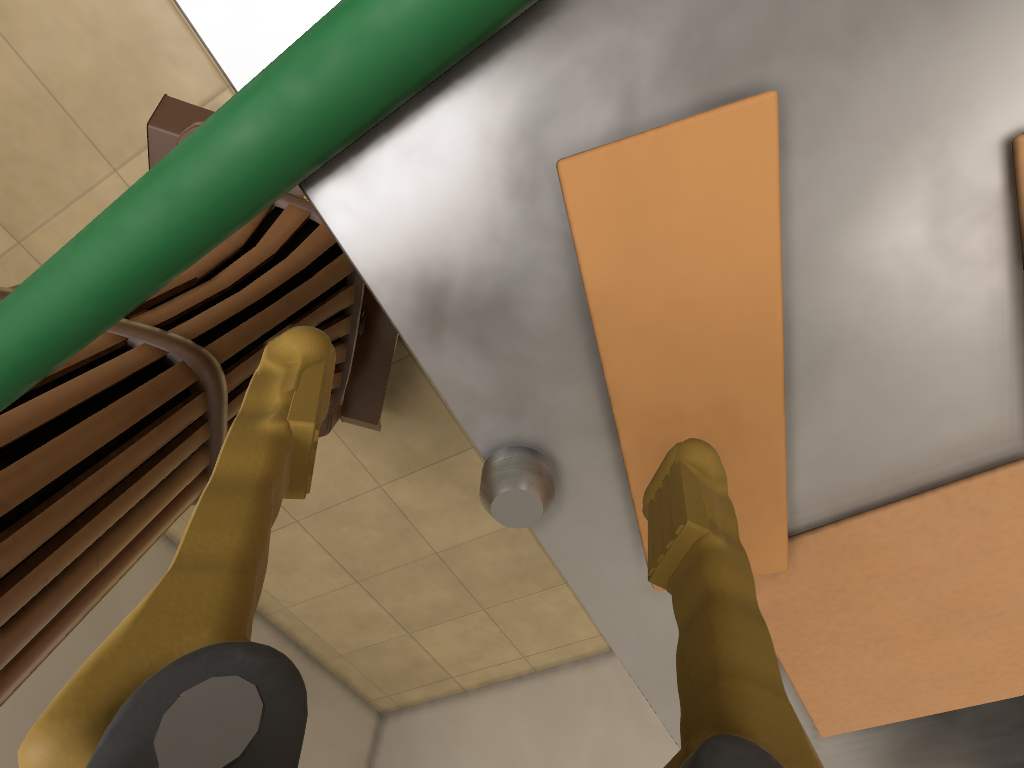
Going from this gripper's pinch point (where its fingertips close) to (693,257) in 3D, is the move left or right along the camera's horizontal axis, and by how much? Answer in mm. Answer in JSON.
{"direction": "right", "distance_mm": 68}

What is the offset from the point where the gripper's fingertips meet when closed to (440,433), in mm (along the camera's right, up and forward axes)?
(-184, -117, 1021)

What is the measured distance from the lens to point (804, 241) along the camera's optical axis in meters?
0.168

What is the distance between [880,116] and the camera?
0.489 ft

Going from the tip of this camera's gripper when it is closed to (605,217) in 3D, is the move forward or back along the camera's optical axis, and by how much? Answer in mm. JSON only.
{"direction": "forward", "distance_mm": 19}

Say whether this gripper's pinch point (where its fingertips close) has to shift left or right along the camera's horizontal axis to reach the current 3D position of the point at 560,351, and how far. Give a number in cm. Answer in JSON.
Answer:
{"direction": "right", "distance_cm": 2.4}

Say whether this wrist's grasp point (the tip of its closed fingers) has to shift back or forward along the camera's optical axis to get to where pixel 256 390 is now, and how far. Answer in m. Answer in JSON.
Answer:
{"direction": "back", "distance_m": 0.038}

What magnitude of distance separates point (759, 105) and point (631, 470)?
14.4 centimetres

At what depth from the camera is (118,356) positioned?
1.331 feet

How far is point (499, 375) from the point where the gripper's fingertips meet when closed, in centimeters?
6.4

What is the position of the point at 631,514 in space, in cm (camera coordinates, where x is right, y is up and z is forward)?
(6.3, -6.9, 23.5)

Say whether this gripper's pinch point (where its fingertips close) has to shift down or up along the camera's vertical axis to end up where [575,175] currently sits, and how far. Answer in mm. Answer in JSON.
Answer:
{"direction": "up", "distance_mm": 82}

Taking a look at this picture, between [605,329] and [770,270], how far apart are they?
61mm

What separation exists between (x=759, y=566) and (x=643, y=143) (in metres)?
0.210

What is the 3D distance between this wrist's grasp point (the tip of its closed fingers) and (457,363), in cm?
6.7

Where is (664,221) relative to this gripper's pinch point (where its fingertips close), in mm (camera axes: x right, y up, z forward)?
(56, 68, 18)

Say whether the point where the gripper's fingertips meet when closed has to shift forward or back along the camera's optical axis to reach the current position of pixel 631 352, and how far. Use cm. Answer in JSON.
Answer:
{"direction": "forward", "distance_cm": 4.1}

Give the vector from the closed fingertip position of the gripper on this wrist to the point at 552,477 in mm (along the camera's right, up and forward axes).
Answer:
(22, -33, 78)

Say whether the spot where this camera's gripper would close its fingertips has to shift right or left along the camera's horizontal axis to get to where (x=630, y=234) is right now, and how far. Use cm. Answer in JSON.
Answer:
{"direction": "right", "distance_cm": 4.5}

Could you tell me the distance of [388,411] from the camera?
3.697 ft
